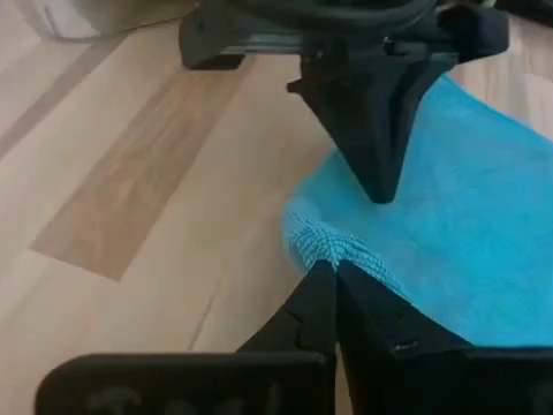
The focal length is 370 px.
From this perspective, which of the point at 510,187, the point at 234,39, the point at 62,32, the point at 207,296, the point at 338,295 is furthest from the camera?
the point at 62,32

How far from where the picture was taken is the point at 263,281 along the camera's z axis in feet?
0.608

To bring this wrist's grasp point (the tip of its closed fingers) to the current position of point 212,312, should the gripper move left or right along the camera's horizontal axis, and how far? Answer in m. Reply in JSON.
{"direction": "left", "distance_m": 0.045}

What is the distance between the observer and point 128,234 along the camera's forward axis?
0.189 metres

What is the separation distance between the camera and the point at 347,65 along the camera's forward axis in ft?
0.533

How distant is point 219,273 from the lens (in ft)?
0.606

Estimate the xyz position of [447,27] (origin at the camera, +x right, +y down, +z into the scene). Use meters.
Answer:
(0.095, -0.101, 0.203)

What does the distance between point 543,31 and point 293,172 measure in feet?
1.159

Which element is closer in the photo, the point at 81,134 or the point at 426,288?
the point at 426,288

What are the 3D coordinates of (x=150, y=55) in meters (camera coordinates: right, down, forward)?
(-0.088, -0.106, 0.265)

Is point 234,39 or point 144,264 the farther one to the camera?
point 144,264

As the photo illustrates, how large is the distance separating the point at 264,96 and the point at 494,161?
6.47 inches

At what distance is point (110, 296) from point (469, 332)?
0.568 feet

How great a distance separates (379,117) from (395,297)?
0.396 feet

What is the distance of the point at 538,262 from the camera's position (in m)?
0.210

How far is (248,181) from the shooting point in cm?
21.8

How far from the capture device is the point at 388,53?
0.595 feet

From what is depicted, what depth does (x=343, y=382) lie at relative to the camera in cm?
16.4

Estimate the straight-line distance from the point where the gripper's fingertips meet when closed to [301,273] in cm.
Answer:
8.4

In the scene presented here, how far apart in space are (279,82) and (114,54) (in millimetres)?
114

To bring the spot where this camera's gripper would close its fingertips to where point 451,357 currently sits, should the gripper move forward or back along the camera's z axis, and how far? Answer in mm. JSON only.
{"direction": "back", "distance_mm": 68}

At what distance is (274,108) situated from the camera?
254 mm

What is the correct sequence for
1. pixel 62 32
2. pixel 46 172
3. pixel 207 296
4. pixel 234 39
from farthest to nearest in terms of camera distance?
1. pixel 62 32
2. pixel 46 172
3. pixel 207 296
4. pixel 234 39

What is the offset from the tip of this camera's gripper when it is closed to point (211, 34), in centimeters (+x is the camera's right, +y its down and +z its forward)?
(-3.9, -8.0, 2.4)

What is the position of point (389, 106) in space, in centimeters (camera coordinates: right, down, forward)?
(5.8, -5.1, 18.7)

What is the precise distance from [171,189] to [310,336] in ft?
0.528

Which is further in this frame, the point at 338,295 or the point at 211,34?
the point at 211,34
